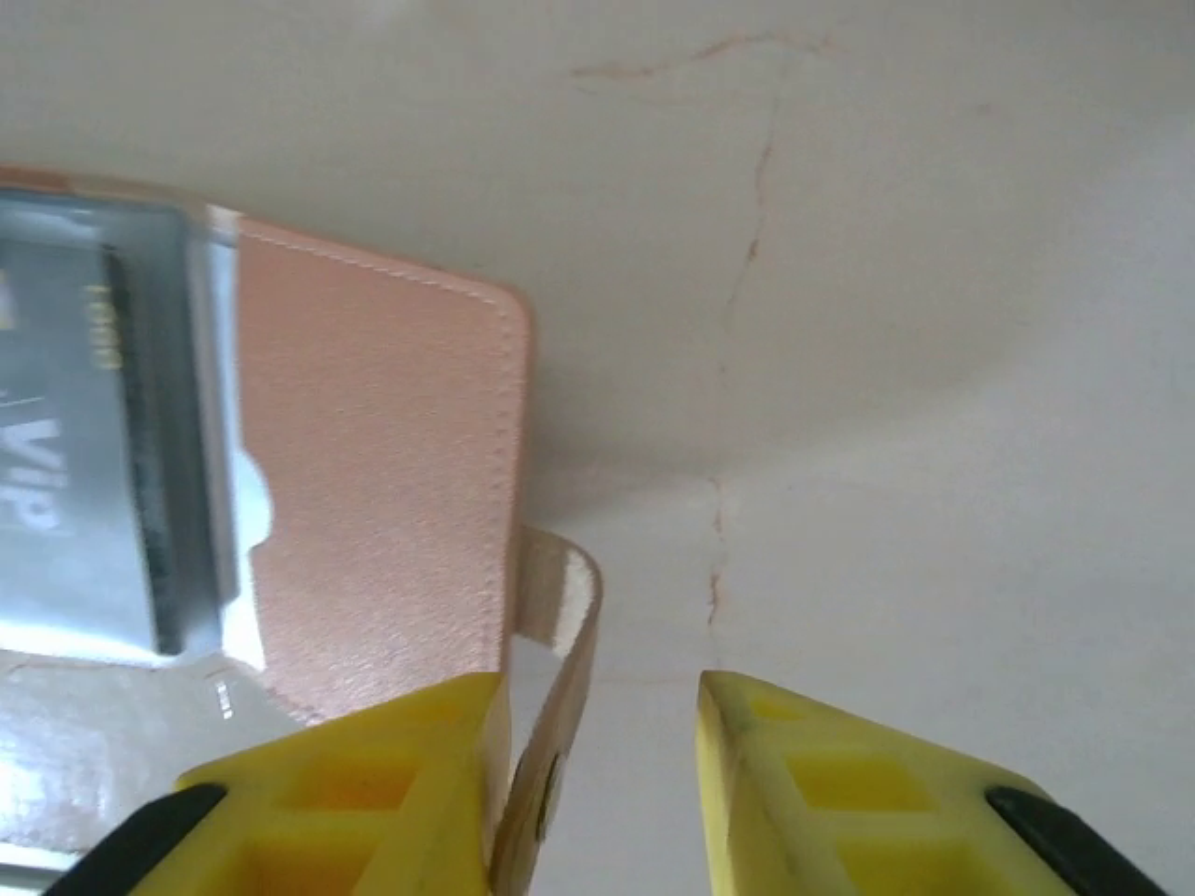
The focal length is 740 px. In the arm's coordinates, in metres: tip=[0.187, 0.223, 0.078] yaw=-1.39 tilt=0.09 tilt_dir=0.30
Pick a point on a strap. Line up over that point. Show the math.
Strap: pixel (557, 596)
Spot straight below the gripper: (606, 491)
Gap right in the picture: about -0.009 m
Gap up in the picture: about -0.011 m
Picture right, in the arm's axes = (cos(yaw), sin(yaw)) = (cos(-1.39), sin(-1.39)) = (0.180, -0.984)
Picture up, in the arm's axes = (-sin(yaw), cos(yaw)) = (0.984, 0.180)
Move = gap right * picture right + gap up * picture up = -0.009 * (0.180, -0.984) + (-0.011) * (0.984, 0.180) = (-0.012, 0.007) m
New position = tip + move = (0.187, 0.223) + (-0.012, 0.007) = (0.175, 0.230) m
Distance to move = sqrt((-0.012)^2 + 0.007^2) = 0.014 m
Lined up before the move (within 0.02 m)? 0.014 < 0.02, so yes
